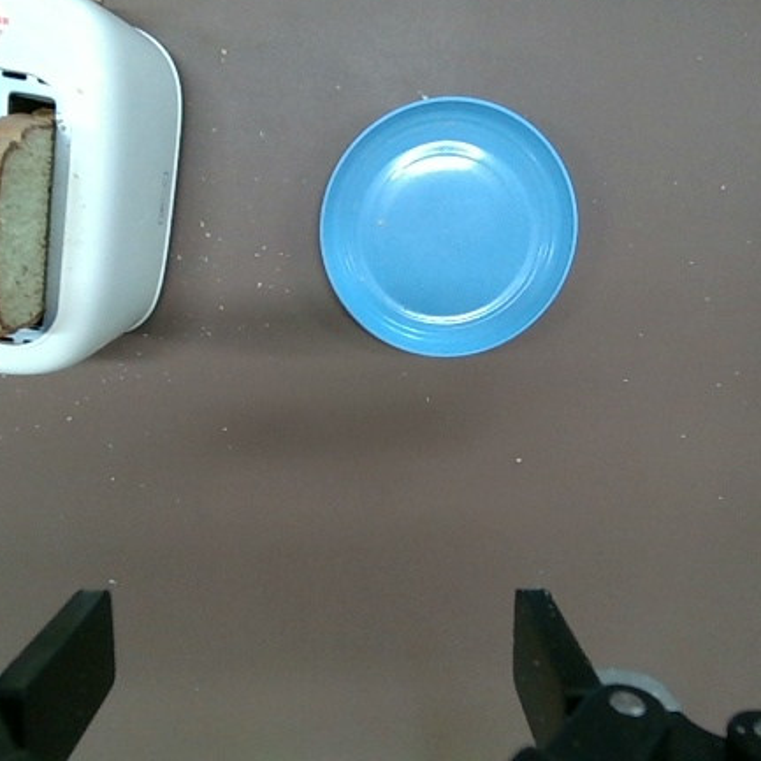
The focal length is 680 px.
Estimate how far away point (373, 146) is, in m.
0.515
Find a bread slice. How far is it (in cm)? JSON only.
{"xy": [4, 167], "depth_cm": 31.1}
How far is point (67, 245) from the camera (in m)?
0.381
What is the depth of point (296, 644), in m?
0.636
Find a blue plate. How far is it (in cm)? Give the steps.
Location: (449, 206)
Edges: (320, 227), (577, 227)
Apparent span = 577 - 320 = 257 px
Physical span ~ 19.8 cm
Distance = focal length * physical span / apparent span = 680 * 19.8 / 257 = 52.4 cm
